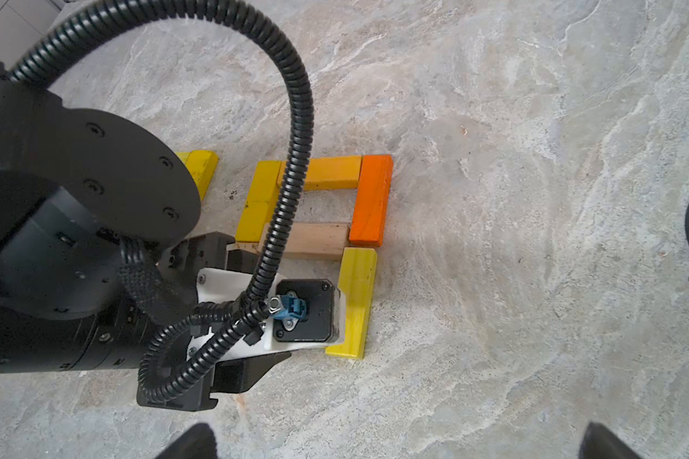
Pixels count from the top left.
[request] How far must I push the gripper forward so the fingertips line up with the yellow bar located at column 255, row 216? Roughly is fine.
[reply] 27 centimetres
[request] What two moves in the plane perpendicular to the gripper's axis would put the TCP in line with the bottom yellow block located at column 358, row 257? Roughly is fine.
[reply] 3 centimetres to the left and 8 centimetres down
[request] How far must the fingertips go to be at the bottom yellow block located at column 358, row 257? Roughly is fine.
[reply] 24 centimetres
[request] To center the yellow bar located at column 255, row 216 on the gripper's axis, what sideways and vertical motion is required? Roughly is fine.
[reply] 14 centimetres to the left and 7 centimetres down
